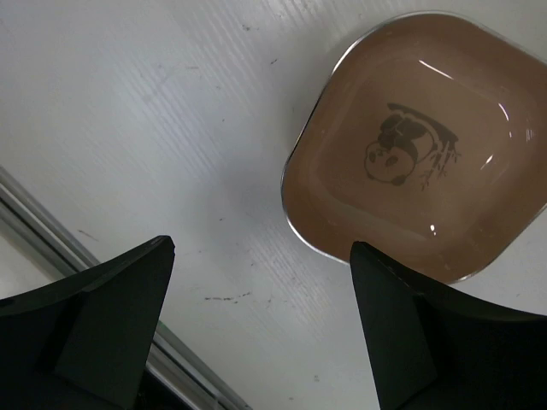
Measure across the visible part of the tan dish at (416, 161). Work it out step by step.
True size ≈ 14.1 cm
Edges: (319, 99), (540, 209)
Size in pixels = √((540 − 319)² + (209 − 99)²) = 247 px
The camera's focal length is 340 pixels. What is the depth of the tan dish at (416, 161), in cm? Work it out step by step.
Depth = focal length × true size ÷ size in pixels = 340 × 14.1 ÷ 247 = 19.4 cm
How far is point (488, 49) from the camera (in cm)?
16.4
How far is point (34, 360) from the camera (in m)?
0.066
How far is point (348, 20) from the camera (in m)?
0.186
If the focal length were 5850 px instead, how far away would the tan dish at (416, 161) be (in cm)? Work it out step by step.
Depth = focal length × true size ÷ size in pixels = 5850 × 14.1 ÷ 247 = 333.9 cm
